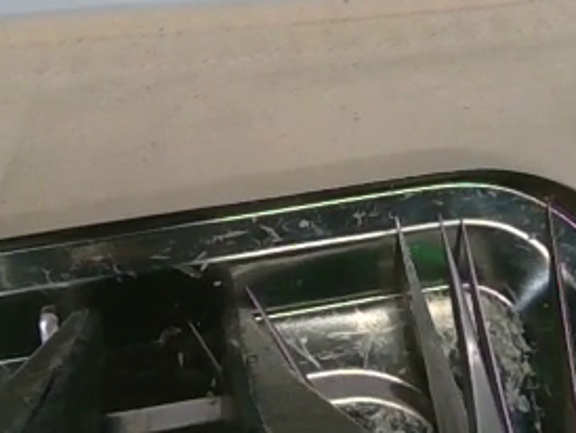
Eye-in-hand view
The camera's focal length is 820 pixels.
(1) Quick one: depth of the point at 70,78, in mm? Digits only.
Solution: 153
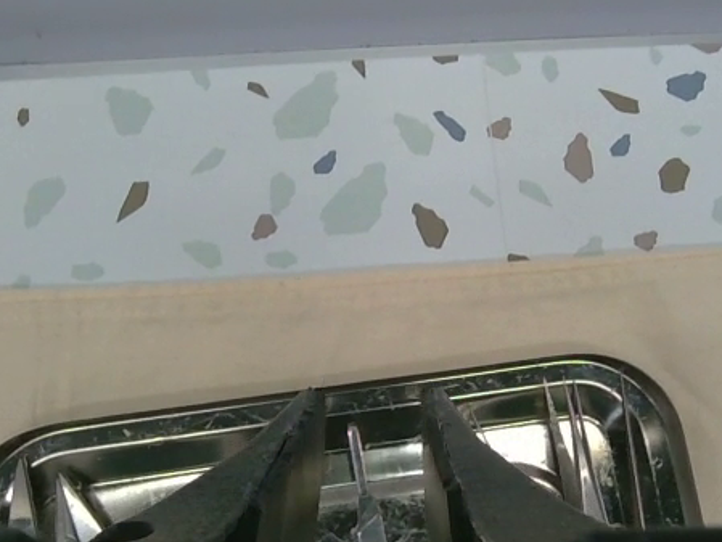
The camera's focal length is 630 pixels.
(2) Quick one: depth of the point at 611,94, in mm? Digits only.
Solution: 255
